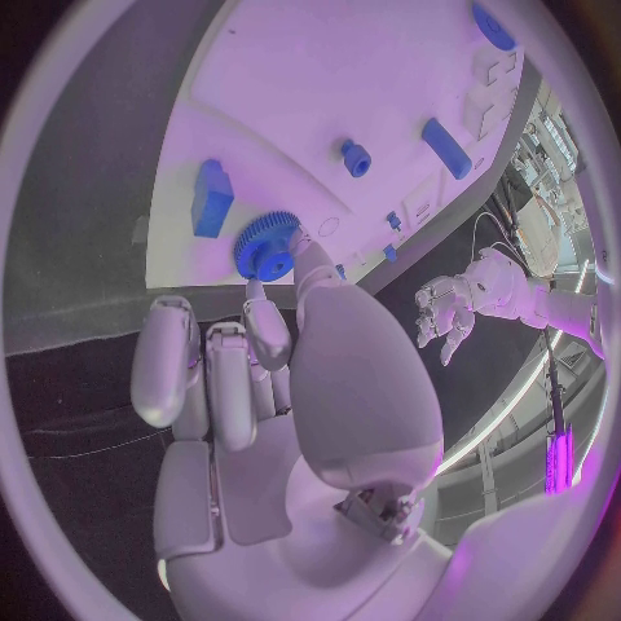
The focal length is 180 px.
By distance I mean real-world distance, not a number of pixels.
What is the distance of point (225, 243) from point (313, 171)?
0.08m

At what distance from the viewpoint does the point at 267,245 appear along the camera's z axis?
122 mm

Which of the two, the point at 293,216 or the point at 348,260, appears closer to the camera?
the point at 293,216

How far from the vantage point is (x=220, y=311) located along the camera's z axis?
20.7 cm

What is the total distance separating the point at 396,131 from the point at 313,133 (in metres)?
0.06

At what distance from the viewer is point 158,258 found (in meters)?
0.09

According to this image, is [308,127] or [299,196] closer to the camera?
[308,127]

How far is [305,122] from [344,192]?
2.45 inches

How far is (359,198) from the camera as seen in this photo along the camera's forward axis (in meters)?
0.13

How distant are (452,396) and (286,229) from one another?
1.43 m

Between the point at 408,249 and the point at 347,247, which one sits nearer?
the point at 347,247

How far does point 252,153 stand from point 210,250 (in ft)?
0.23

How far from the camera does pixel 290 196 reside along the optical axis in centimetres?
11.3

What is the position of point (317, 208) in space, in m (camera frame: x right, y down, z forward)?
(0.011, -0.068, 0.138)

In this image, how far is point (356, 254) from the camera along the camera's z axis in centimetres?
25.7

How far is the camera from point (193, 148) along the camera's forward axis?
0.189ft

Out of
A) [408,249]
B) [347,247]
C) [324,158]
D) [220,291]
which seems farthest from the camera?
[408,249]

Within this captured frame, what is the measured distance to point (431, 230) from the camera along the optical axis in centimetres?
35.5

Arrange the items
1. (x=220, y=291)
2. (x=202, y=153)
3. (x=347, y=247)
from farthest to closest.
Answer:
(x=347, y=247), (x=220, y=291), (x=202, y=153)

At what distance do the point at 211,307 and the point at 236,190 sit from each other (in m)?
0.13

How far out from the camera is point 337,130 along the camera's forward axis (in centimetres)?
7.1

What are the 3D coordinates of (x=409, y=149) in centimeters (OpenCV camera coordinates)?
(8.1, -10.0, 9.9)

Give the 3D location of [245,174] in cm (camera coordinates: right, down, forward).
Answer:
(-3.3, -6.1, 8.3)
